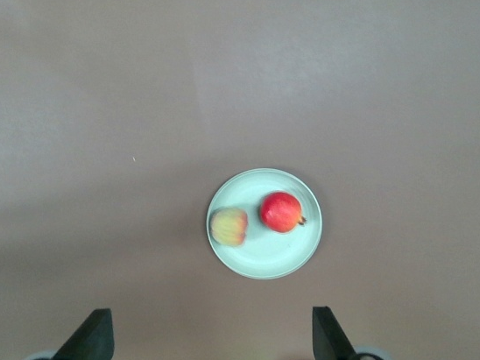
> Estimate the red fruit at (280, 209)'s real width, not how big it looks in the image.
Approx. 7.6 cm.
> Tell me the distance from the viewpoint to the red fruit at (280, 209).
Approx. 60.7 cm.
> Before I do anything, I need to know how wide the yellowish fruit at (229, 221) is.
Approx. 6.6 cm.
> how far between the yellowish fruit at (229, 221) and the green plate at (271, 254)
Approx. 13.9 cm.
